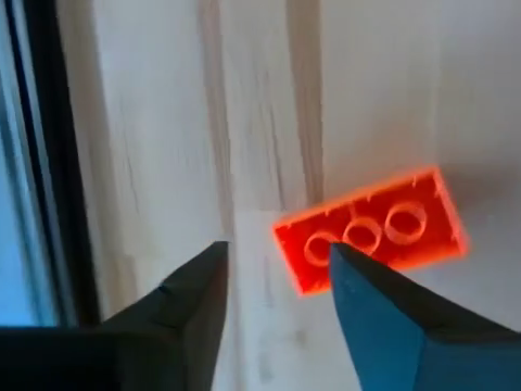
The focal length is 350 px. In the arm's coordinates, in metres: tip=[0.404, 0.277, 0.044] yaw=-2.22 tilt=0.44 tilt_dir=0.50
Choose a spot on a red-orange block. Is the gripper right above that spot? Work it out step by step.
Red-orange block: pixel (370, 227)
Where the gripper would land: (309, 236)
Gap right in the image ≈ 0.022 m
Gap up in the image ≈ 0.006 m
Image right, in the arm's axes = (cos(yaw), sin(yaw)) = (cos(-2.22), sin(-2.22)) = (-0.605, -0.797)
Image up, in the arm's axes = (-sin(yaw), cos(yaw)) = (0.797, -0.605)
Move = gap right × image right + gap up × image up = 0.022 × (-0.605, -0.797) + 0.006 × (0.797, -0.605) = (-0.009, -0.021) m
New position = tip + move = (0.404, 0.277) + (-0.009, -0.021) = (0.395, 0.256) m
Length of the move = √((-0.009)² + (-0.021)²) = 0.023 m
Lined up (within 0.02 m)? 0.023 ≥ 0.02, so no
